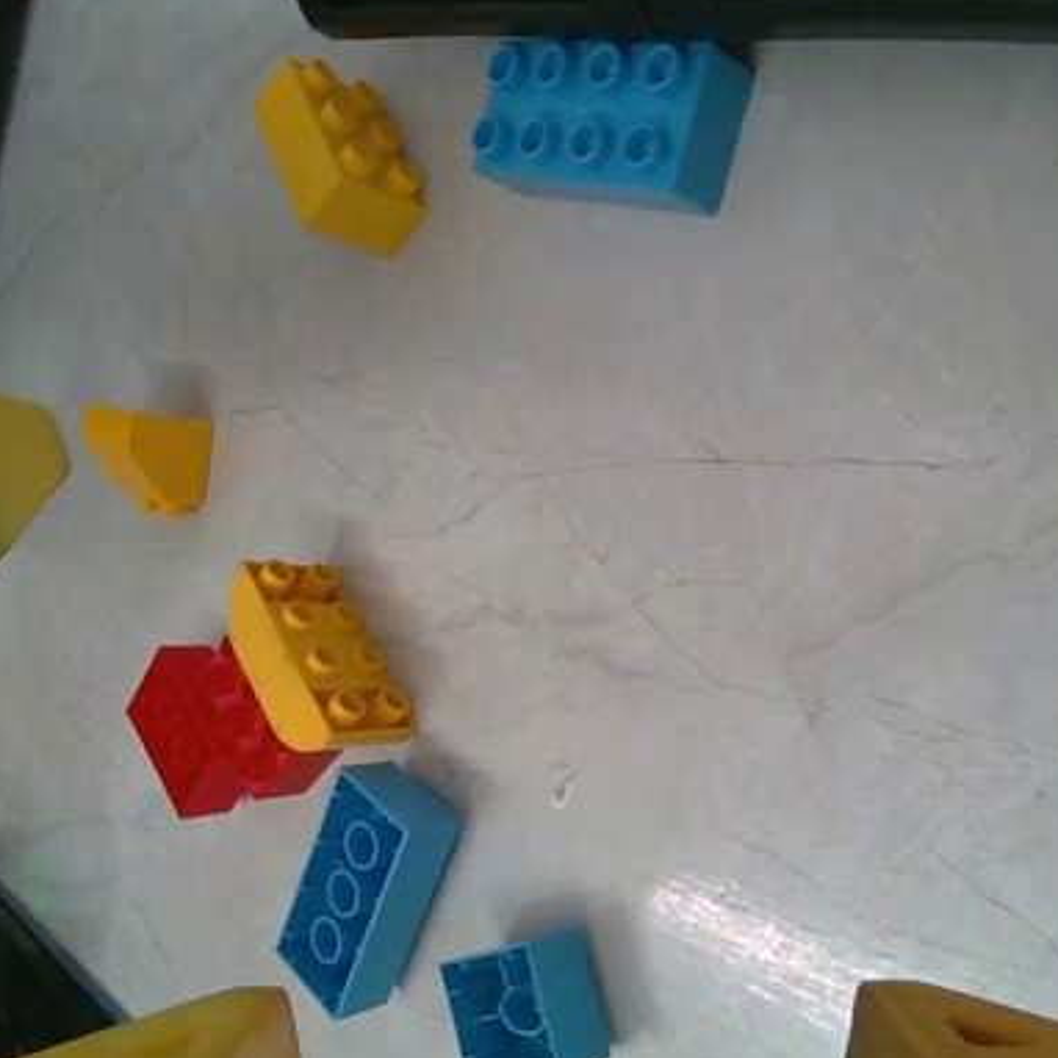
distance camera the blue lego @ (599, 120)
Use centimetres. ~24.6 cm
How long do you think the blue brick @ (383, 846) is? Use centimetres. ~7.0 cm
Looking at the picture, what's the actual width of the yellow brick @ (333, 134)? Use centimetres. ~3.5 cm
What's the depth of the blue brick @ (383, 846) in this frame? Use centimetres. ~28.9 cm
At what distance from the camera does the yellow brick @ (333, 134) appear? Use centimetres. ~29.3 cm
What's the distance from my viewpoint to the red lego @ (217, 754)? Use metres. ~0.333 m
